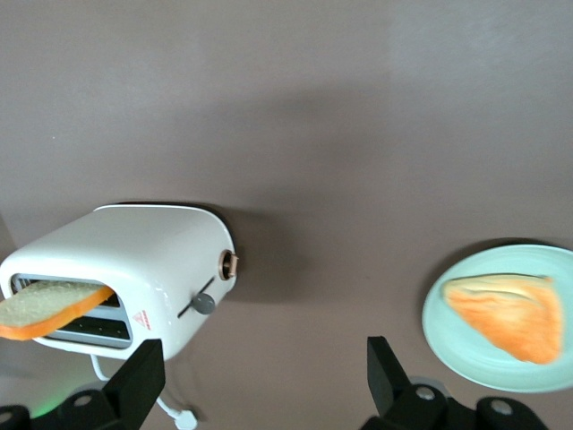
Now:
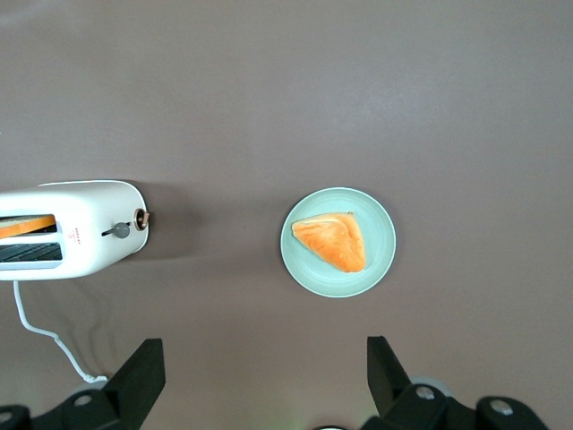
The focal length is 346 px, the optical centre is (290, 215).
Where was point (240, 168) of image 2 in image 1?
[370, 198]
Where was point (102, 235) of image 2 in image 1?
[178, 316]
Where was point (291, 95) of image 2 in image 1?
[472, 84]
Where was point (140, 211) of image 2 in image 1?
[226, 255]
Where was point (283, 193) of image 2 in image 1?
[434, 237]
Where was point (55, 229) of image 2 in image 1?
[117, 304]
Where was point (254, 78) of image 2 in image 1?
[408, 54]
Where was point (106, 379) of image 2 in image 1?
[191, 413]
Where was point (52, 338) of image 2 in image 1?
hidden
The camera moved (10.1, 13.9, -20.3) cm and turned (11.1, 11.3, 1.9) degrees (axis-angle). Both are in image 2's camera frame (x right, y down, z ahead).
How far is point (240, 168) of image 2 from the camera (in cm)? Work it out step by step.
In image 1: (370, 198)
Lens distortion: small
With the camera's turn undone = (370, 198) rotated by (-11.1, -11.3, -1.9) degrees = (301, 264)
Disparity in y = 264 - 168 = 96 px
Pixels from centre = 264 - 215 = 49 px
Depth = (focal length * move down - pixels from centre * move ahead) / disparity = (346 * 13.9 - 49 * (-20.3)) / 96 = (4809.4 - (-994.7)) / 96 = 5804.1 / 96 = 60.5 cm
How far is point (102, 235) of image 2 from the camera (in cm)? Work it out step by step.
In image 1: (178, 316)
Lens distortion: small
With the camera's turn undone = (178, 316) rotated by (-11.1, -11.3, -1.9) degrees = (87, 414)
Disparity in y = 414 - 235 = 179 px
Pixels from centre = 414 - 215 = 199 px
Depth = (focal length * move down - pixels from centre * move ahead) / disparity = (346 * 13.9 - 199 * (-20.3)) / 179 = (4809.4 - (-4039.7)) / 179 = 8849.1 / 179 = 49.4 cm
